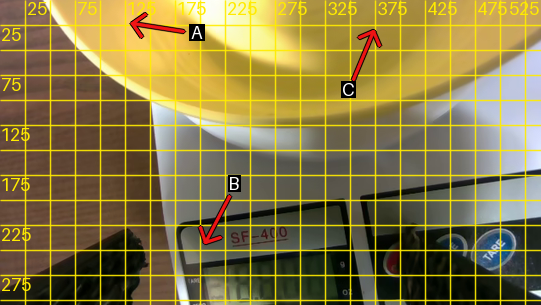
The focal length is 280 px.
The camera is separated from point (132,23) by 7.1 centimetres.
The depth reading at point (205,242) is 11.0 centimetres.
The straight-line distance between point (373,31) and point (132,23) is 6.9 centimetres.
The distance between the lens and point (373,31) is 8.5 centimetres.
